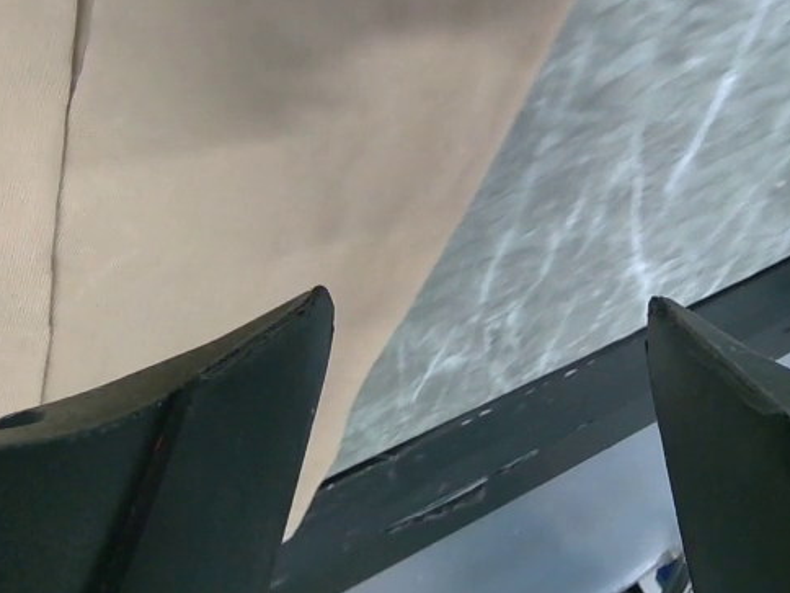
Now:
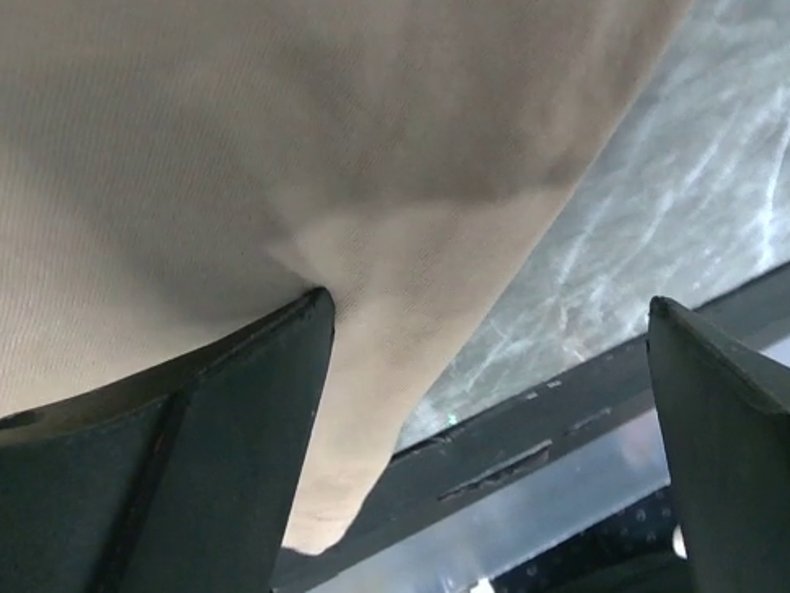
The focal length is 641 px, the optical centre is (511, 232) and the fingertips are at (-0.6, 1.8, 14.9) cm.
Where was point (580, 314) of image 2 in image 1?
[500, 337]
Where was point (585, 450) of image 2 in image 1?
[519, 504]
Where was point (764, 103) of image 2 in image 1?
[613, 169]
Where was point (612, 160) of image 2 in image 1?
[509, 201]
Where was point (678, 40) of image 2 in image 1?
[541, 119]
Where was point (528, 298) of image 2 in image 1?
[458, 313]
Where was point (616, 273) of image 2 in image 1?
[525, 300]
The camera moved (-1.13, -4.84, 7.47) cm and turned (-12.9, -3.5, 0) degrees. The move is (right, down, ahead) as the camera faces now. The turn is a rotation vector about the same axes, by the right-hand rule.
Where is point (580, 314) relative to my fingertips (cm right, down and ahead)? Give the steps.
Same point in image 1: (500, 337)
Lens distortion: small
Without the rotation = (500, 337) rotated by (12.9, 3.5, 0) degrees = (539, 192)
Disparity in y = 192 - 314 = -122 px
Pixels from centre = 192 - 232 = -40 px
Depth = (focal length × move down - pixels from centre × move ahead) / disparity = (641 × (-4.84) - (-40) × 7.47) / (-122) = (-3102.44 - (-298.8)) / (-122) = -2803.64 / (-122) = 23.0 cm
Right of the camera = (x - centre x) × depth / focal length = (580 - 511) × 23.0 / 641 = 2.5 cm
Down from the camera = (y - centre y) × depth / focal length = (314 - 232) × 23.0 / 641 = 2.9 cm
Offset = (right, down, depth) - fingertips = (2.5, 2.9, 23.0) - (-0.6, 1.8, 14.9) = (3.1, 1.1, 8.1) cm
Between the fingers? no
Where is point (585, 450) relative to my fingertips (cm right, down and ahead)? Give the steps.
Same point in image 1: (519, 504)
Lens distortion: small
Without the rotation = (519, 504) rotated by (12.9, 3.5, 0) degrees = (557, 347)
Disparity in y = 347 - 450 = -103 px
Pixels from centre = 347 - 232 = 115 px
Depth = (focal length × move down - pixels from centre × move ahead) / disparity = (641 × (-4.84) - 115 × 7.47) / (-103) = (-3102.44 - 859.05) / (-103) = -3961.49 / (-103) = 38.5 cm
Right of the camera = (x - centre x) × depth / focal length = (585 - 511) × 38.5 / 641 = 4.4 cm
Down from the camera = (y - centre y) × depth / focal length = (450 - 232) × 38.5 / 641 = 13.1 cm
Offset = (right, down, depth) - fingertips = (4.4, 13.1, 38.5) - (-0.6, 1.8, 14.9) = (5.0, 11.3, 23.6) cm
Between the fingers? no
